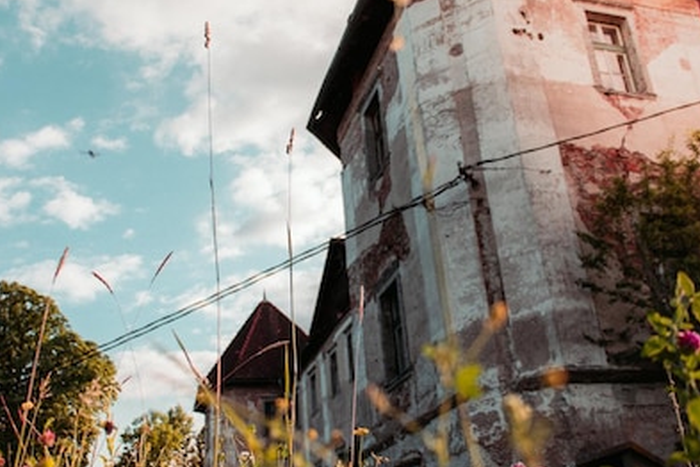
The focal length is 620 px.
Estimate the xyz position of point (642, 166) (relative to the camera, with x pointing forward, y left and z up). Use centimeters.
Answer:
(835, -395, 89)

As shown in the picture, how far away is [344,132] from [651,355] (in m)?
11.3

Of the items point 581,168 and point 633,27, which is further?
point 633,27

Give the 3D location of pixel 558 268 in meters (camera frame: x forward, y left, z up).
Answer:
(7.42, -2.53, -0.43)

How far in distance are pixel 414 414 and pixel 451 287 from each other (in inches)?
78.7

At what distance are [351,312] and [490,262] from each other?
187 inches

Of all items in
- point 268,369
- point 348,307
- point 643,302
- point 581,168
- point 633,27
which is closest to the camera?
point 643,302

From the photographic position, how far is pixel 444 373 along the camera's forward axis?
3.20 feet

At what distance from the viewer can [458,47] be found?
9.09 m

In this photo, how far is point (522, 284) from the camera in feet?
24.5

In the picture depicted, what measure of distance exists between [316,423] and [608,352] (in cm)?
904

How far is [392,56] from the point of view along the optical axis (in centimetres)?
1018

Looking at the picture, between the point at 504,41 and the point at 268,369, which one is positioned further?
the point at 268,369

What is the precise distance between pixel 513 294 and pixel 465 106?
2.81 metres

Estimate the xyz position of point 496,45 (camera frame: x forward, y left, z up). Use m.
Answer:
(8.80, -2.05, 2.60)

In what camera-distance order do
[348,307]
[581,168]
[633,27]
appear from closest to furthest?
[581,168] < [633,27] < [348,307]

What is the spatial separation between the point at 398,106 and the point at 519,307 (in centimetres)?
402

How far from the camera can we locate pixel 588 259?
24.2ft

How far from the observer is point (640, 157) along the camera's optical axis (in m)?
8.44

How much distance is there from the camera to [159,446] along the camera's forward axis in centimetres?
258

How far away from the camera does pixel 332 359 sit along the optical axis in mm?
14239

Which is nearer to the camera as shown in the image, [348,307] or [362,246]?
[362,246]

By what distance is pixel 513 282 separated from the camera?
7.51 metres
